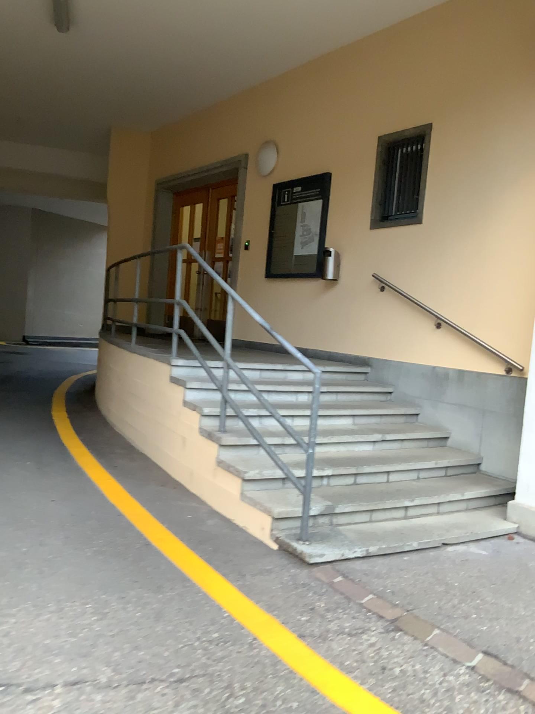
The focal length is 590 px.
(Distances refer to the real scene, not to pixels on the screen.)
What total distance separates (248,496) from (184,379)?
144 centimetres

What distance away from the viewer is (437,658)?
248 centimetres

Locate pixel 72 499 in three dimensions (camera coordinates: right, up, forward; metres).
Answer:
(-1.27, -0.98, 3.87)

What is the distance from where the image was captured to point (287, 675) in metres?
2.29

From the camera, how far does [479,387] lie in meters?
4.78

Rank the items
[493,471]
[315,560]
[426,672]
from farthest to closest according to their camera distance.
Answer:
[493,471] → [315,560] → [426,672]

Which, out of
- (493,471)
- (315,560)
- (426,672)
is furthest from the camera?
(493,471)

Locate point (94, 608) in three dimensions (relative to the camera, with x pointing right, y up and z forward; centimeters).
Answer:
(-75, -113, 258)

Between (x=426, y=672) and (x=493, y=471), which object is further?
(x=493, y=471)

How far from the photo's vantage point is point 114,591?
273 cm

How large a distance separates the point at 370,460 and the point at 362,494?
494mm

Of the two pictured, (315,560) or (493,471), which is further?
(493,471)

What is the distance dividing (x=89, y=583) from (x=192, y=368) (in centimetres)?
230

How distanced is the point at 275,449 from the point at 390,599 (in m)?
1.36

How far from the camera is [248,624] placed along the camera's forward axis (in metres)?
2.59

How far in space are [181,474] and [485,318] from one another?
263cm

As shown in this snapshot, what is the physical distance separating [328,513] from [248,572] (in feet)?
2.58

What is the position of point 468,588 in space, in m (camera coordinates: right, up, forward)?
(1.06, -1.26, 3.11)

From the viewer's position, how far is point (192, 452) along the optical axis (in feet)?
13.8

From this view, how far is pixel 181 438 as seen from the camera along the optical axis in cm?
433

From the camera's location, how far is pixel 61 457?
4703 mm

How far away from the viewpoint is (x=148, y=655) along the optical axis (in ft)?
7.54
